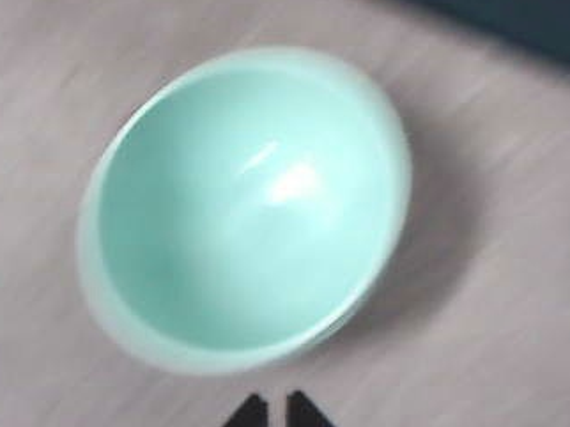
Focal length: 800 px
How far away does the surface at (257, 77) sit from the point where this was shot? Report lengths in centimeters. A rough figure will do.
That's 31 centimeters.
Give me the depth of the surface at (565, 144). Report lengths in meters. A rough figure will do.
Close to 0.32 meters.
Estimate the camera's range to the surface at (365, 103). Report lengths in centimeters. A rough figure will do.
28 centimeters or so.
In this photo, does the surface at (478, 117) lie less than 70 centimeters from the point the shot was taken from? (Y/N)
Y.
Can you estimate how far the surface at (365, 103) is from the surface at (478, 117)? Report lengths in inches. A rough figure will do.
About 3 inches apart.
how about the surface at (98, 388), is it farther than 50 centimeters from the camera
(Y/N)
N.
